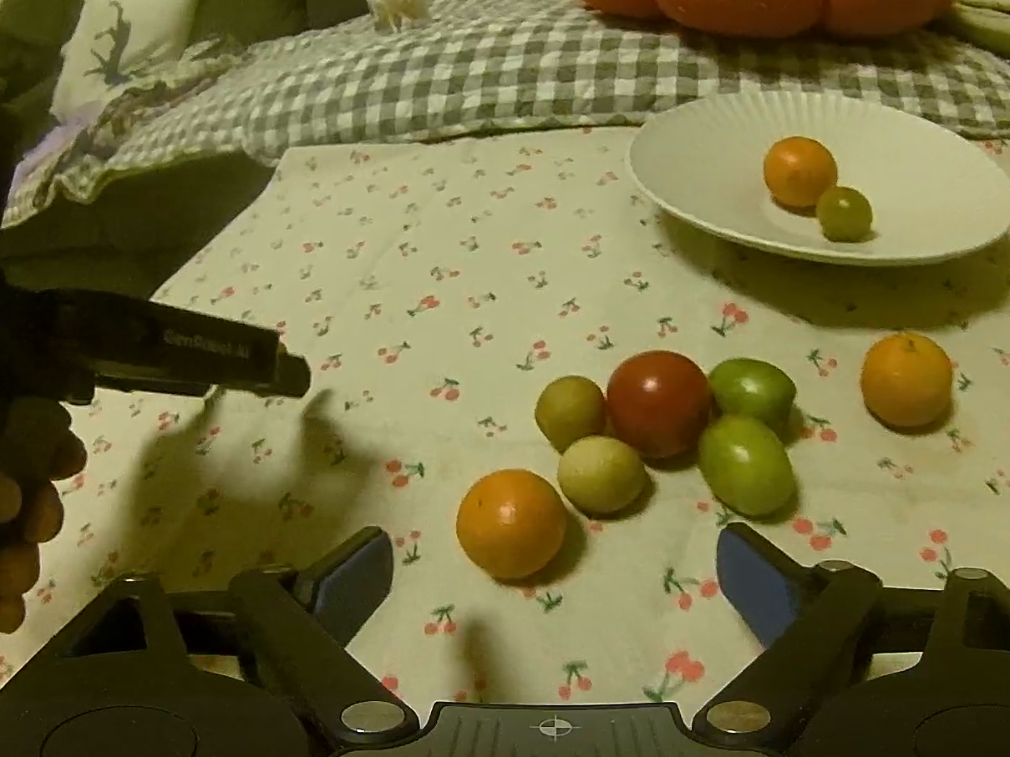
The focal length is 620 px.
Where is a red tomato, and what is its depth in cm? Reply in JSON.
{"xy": [656, 390], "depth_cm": 20.3}
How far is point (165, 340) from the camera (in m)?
0.16
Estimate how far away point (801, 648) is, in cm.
6.9
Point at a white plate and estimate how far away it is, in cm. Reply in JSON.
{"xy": [943, 201], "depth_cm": 28.3}
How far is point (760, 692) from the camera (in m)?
0.06
